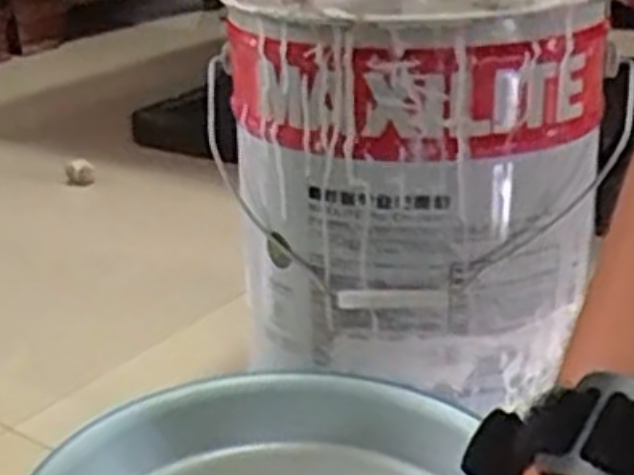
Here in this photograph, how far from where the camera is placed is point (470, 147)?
0.67 meters

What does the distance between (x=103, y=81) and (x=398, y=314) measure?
1.48m

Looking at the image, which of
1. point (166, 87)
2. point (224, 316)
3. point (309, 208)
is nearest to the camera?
point (309, 208)

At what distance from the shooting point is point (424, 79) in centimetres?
65.1

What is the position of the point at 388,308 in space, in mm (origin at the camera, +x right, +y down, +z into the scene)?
(50, 49, 719)

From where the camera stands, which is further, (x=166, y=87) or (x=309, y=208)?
(x=166, y=87)

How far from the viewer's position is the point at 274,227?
74.7 centimetres

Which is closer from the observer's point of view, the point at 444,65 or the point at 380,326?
the point at 444,65

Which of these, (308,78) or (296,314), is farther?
(296,314)

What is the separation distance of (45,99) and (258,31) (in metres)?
1.27

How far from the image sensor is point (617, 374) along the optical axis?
28.4 centimetres

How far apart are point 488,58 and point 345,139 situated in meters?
0.11

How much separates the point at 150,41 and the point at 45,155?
63.4 centimetres

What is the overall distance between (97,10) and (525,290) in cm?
194.5

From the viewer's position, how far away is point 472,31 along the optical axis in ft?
2.12

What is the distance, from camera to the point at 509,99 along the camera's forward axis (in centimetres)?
66.9

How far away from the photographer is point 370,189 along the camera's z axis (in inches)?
27.05

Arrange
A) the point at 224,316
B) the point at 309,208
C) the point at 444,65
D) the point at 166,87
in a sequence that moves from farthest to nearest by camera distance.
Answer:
the point at 166,87 → the point at 224,316 → the point at 309,208 → the point at 444,65

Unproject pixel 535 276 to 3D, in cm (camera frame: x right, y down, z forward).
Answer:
(15.4, 2.7, 73.6)

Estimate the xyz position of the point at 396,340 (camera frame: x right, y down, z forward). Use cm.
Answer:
(5.6, 7.3, 73.0)

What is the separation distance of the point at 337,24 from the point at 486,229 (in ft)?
0.57

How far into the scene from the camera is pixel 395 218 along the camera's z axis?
0.69 metres

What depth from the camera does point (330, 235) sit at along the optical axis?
0.71 meters
